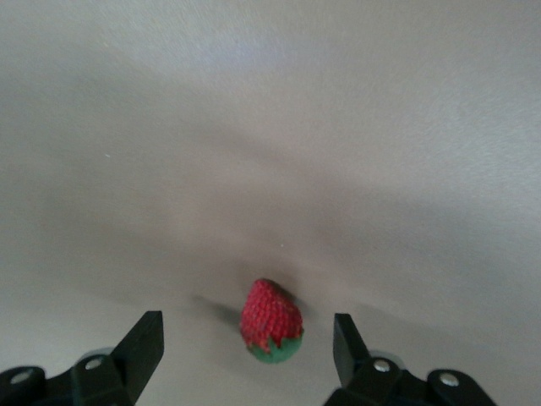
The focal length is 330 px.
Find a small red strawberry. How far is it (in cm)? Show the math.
Location: (271, 319)
Edges: (246, 300), (296, 350)
Size in pixels = √((296 - 246)² + (350 - 300)²) = 71 px
Physical size ≈ 3.3 cm
Depth = focal length × physical size / size in pixels = 330 × 3.3 / 71 = 15.3 cm
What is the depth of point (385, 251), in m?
0.17
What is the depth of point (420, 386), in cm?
10.4
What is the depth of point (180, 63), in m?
0.15
